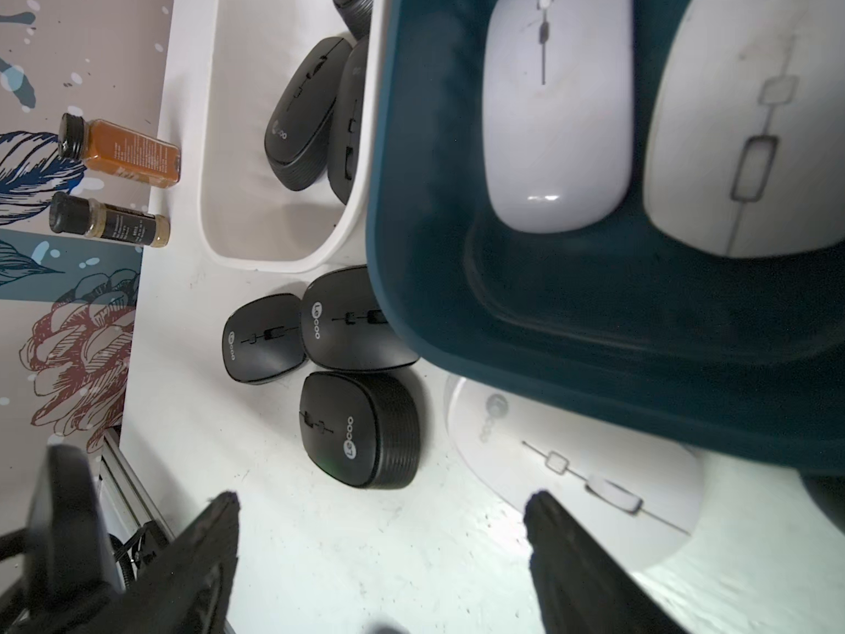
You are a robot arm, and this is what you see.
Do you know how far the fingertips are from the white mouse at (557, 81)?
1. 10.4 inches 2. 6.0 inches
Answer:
2. 6.0 inches
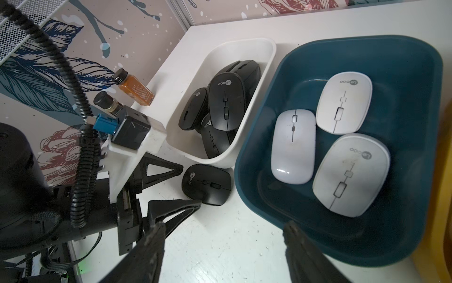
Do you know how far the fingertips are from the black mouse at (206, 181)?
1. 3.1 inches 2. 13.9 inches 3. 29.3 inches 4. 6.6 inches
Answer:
4. 6.6 inches
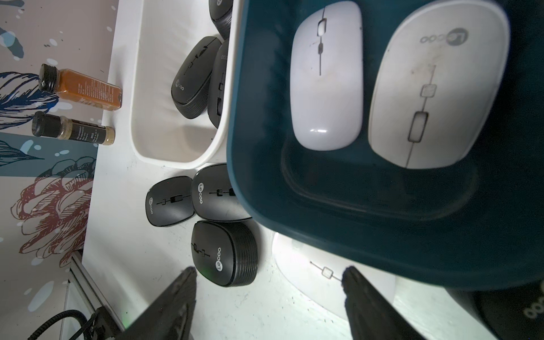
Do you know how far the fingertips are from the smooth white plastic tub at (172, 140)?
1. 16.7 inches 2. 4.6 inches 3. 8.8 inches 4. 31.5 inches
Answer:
3. 8.8 inches
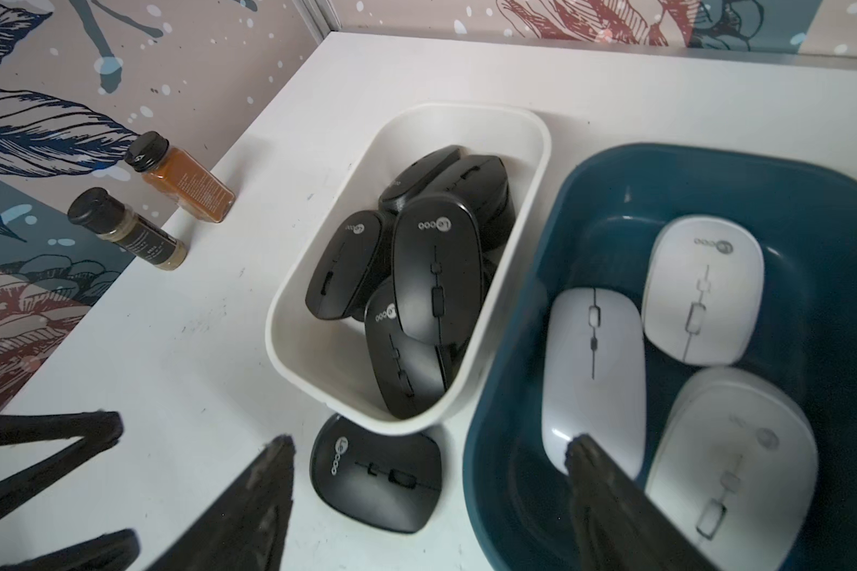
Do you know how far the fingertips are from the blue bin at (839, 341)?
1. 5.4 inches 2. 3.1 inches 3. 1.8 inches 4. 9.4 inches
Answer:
4. 9.4 inches
